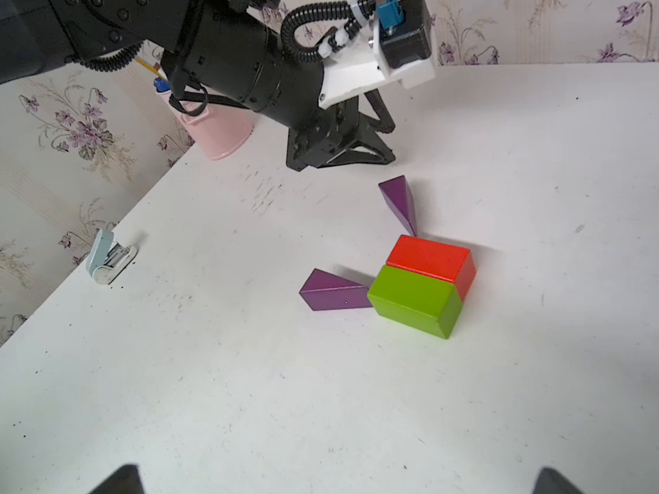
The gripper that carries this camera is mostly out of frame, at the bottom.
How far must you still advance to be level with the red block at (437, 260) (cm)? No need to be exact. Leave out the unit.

20

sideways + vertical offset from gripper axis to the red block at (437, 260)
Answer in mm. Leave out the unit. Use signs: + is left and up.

(-80, -39)

